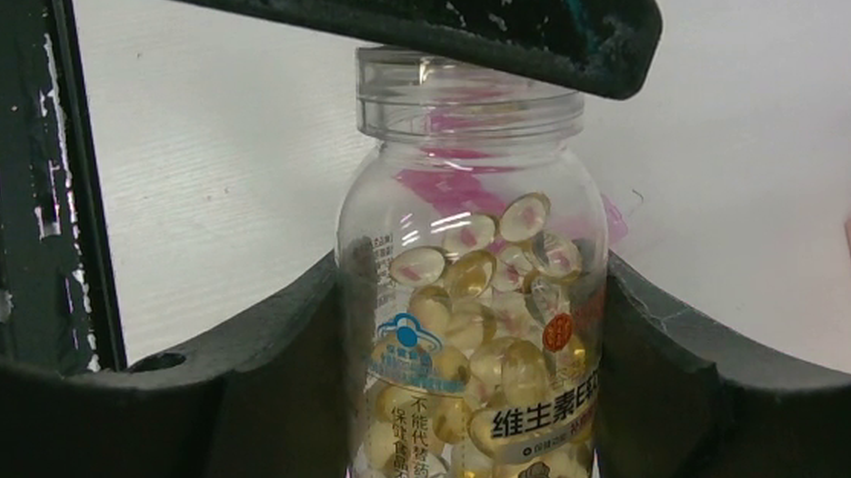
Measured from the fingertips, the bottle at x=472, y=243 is 62 mm away.
